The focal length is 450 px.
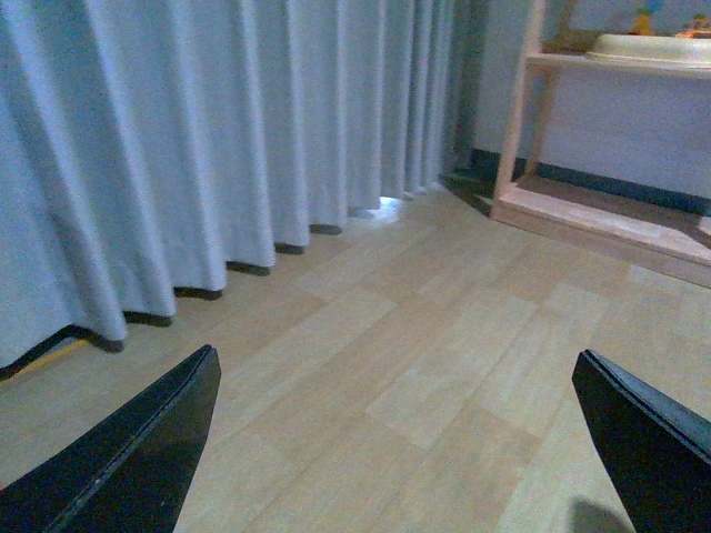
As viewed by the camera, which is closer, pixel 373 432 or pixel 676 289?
pixel 373 432

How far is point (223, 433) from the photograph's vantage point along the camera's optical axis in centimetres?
68.1

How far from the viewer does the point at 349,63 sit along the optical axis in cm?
109.7

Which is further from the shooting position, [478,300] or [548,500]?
[478,300]

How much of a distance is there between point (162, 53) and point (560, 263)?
1.018 metres

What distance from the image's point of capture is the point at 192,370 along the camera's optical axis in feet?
0.287

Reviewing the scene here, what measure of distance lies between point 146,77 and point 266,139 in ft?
0.945

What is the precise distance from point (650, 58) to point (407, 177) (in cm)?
69.7

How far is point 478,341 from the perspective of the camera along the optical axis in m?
0.889

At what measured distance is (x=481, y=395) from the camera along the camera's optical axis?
763 millimetres

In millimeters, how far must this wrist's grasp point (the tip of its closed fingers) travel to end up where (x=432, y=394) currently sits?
698

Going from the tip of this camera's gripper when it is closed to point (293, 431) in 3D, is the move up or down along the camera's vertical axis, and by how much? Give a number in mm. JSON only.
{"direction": "down", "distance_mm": 226}

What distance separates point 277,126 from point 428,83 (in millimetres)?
595

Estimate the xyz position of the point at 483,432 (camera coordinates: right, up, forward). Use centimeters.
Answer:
(20.3, -25.2, 69.7)

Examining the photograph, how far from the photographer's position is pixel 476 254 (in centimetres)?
119.3

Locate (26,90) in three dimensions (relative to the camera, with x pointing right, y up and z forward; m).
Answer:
(-0.459, 0.255, 0.613)

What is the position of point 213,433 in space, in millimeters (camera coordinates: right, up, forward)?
(-225, -256, 703)

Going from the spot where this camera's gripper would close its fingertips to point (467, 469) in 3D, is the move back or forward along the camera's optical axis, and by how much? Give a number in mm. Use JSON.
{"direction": "forward", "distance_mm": 541}

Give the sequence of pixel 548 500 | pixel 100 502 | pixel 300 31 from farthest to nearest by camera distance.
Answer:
pixel 300 31 → pixel 548 500 → pixel 100 502

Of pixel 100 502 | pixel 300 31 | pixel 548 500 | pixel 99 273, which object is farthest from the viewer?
pixel 300 31

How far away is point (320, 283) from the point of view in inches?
41.39

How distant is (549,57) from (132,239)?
1.060m

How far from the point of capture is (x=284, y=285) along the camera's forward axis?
1.038m

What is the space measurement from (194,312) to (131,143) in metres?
0.373

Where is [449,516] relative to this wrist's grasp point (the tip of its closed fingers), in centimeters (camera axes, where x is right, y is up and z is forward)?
(11.5, -30.1, 47.9)

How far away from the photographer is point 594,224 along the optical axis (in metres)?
1.228
